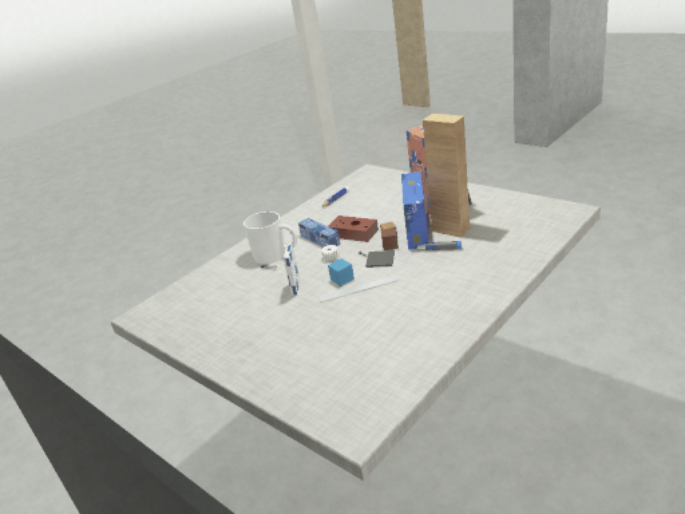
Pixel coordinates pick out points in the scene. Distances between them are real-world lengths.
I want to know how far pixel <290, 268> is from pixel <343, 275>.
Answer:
approximately 10.1 centimeters
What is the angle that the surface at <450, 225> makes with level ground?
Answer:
approximately 90°
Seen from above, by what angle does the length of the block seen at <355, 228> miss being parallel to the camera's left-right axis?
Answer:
approximately 28°
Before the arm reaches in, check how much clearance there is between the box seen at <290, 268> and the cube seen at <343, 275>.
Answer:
approximately 6.0 centimeters
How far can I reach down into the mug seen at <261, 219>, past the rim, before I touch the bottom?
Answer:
approximately 8.1 centimeters
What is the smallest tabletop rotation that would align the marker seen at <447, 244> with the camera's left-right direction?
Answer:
approximately 10°
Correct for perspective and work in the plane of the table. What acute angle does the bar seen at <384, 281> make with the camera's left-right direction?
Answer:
approximately 15°
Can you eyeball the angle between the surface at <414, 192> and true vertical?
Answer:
approximately 90°
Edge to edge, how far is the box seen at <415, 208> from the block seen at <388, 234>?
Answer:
approximately 1.9 centimeters
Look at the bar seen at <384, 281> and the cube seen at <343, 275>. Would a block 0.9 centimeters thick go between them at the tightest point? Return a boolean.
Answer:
true
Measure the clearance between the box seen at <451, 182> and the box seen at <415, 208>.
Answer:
approximately 1.1 centimeters
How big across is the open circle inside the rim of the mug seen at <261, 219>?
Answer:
approximately 7.2 centimeters
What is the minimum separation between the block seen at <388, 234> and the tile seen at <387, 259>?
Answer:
approximately 0.9 centimeters
